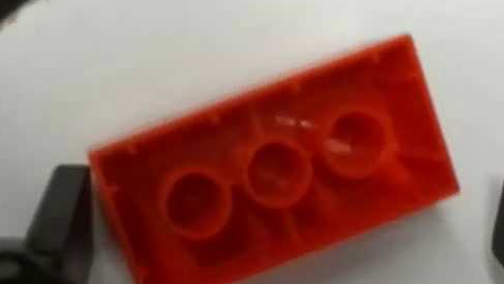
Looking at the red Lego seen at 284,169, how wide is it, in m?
About 0.034 m.

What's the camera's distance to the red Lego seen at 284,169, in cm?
15.1 cm from the camera.

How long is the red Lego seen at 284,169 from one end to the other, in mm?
68 mm end to end.

